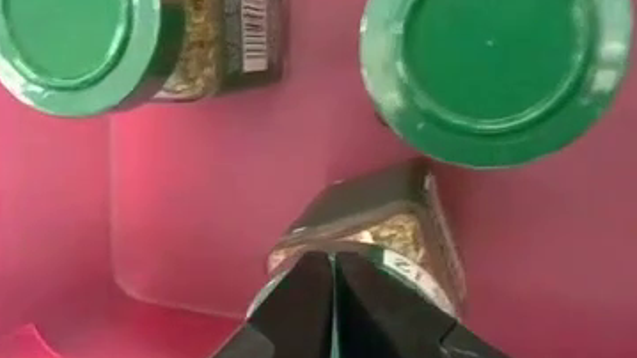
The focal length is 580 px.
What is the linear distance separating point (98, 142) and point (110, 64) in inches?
5.17

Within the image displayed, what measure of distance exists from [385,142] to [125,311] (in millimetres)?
136

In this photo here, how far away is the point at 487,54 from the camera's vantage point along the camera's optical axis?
102 mm

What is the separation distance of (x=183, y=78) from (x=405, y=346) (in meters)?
0.10

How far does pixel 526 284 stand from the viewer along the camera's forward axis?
22.3cm

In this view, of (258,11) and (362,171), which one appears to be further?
(362,171)

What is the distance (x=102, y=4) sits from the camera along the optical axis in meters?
0.12

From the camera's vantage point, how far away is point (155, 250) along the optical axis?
25.3 centimetres

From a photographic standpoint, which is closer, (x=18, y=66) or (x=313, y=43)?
(x=18, y=66)

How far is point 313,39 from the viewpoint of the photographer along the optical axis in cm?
21.9

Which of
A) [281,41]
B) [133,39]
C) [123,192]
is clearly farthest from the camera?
[123,192]

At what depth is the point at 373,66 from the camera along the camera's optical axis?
0.349 feet

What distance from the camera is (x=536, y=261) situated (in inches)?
8.69

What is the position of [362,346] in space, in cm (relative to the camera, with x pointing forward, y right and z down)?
(8.2, 0.6, 2.4)

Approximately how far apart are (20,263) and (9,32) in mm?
114

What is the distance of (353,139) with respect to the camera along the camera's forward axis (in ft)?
0.74

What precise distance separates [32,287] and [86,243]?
1.28 inches

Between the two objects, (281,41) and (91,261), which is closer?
(281,41)

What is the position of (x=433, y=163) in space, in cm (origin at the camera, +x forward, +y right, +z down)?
(22.2, 4.3, -0.6)

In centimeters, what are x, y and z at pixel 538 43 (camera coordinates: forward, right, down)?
(10.0, 3.7, -2.3)

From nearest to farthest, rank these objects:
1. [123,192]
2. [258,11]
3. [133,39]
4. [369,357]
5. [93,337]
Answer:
[369,357] → [133,39] → [258,11] → [93,337] → [123,192]

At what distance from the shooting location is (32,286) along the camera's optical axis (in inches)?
8.36

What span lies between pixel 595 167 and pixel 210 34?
145 mm
